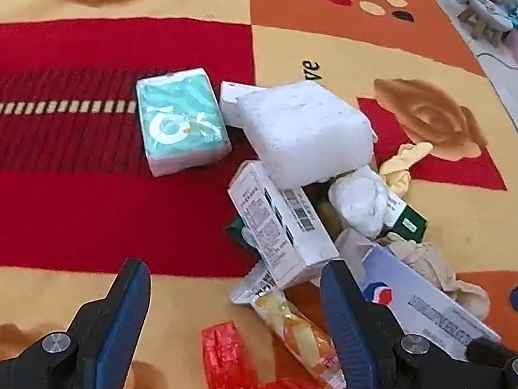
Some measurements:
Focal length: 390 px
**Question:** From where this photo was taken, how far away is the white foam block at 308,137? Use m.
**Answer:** 0.191 m.

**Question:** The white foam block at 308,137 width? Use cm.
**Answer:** 6.4 cm.

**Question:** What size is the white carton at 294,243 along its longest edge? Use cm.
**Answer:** 7.5 cm.

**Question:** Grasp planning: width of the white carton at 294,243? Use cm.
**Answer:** 3.8 cm.

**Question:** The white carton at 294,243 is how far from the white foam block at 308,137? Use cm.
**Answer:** 5.7 cm.

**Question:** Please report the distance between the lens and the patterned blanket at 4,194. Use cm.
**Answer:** 23.1 cm.

